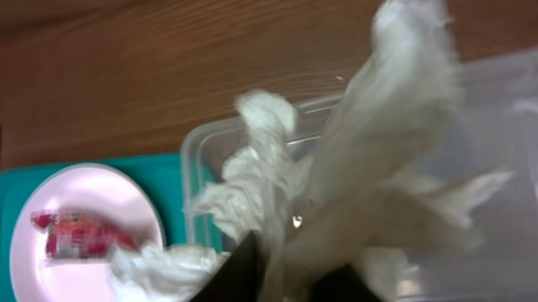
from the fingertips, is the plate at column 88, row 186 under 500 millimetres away yes
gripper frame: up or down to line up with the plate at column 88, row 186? down
